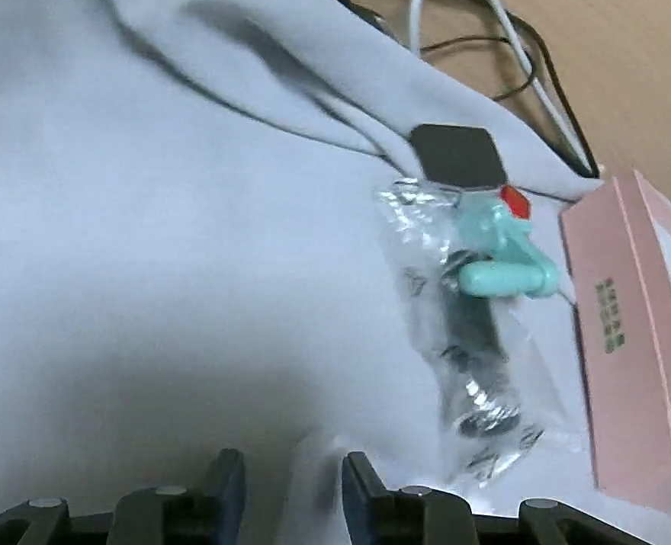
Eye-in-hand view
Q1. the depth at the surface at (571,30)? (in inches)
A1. It's roughly 14.9 inches from the lens.

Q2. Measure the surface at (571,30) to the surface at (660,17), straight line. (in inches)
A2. About 3.0 inches.

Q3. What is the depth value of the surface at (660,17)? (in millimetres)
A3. Its depth is about 355 millimetres.

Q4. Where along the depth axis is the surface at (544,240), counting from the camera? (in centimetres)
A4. 35.6 centimetres, roughly.

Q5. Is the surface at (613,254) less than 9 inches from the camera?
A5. Nope.

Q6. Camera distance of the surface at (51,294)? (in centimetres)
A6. Its depth is about 15.5 centimetres.

